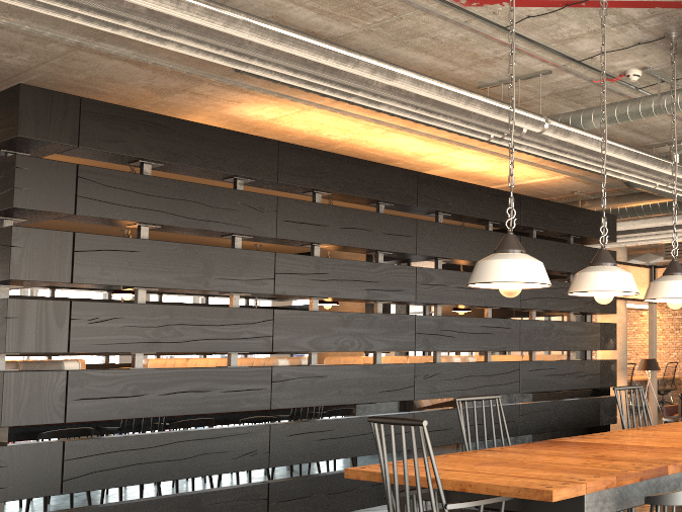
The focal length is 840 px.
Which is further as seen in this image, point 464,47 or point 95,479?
point 95,479

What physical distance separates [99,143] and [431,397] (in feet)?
9.69

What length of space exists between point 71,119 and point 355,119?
2099mm

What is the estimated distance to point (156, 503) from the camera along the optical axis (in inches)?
224

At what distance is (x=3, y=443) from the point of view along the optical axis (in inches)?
212

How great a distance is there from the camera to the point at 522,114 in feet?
17.2

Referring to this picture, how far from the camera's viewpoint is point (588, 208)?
918 centimetres

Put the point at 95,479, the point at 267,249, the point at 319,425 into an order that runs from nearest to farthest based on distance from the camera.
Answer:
the point at 95,479 < the point at 319,425 < the point at 267,249

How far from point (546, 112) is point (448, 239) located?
143cm

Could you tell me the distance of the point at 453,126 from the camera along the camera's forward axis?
18.3ft

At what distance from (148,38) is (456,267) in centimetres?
614

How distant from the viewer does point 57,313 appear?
5.48 metres

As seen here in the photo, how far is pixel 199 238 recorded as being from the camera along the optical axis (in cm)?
1145

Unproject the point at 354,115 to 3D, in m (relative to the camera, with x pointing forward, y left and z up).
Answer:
(6.86, -0.11, 1.07)

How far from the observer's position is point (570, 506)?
10.1 feet

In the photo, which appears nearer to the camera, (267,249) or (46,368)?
(46,368)

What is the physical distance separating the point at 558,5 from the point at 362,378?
328 centimetres

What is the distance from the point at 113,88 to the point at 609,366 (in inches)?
196

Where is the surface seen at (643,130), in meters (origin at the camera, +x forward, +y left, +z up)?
(6.58, -2.35, 1.05)

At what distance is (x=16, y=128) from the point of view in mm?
5465

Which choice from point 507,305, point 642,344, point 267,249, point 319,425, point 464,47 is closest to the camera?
point 464,47

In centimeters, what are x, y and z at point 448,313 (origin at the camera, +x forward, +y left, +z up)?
(1020, -121, -67)
